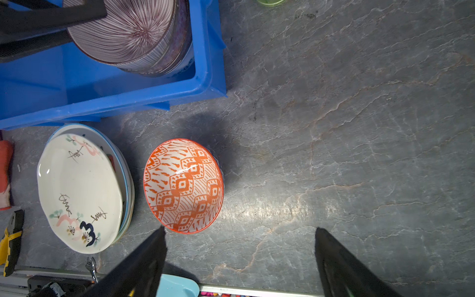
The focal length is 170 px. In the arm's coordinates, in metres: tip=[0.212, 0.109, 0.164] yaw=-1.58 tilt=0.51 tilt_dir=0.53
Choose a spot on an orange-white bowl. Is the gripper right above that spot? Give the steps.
Orange-white bowl: at (183, 185)
Spot straight below the gripper: (267, 176)
Gap right in the picture ≈ -0.129 m
Gap up in the picture ≈ -0.019 m
Picture right, in the arm's axes = (cos(yaw), sin(yaw)) = (cos(-1.58), sin(-1.58)) = (-0.009, -1.000)
Picture up, in the arm's axes = (-sin(yaw), cos(yaw)) = (1.000, -0.009)
Move = gap right · picture right + gap up · picture up = -0.129 · (-0.009, -1.000) + (-0.019) · (1.000, -0.009) = (-0.018, 0.129) m
New position = tip + move = (0.212, 0.109) + (-0.018, 0.129) = (0.194, 0.238) m
Distance to move = √((-0.018)² + 0.129²) = 0.130 m
Lined up (within 0.02 m)? 0.130 ≥ 0.02, so no
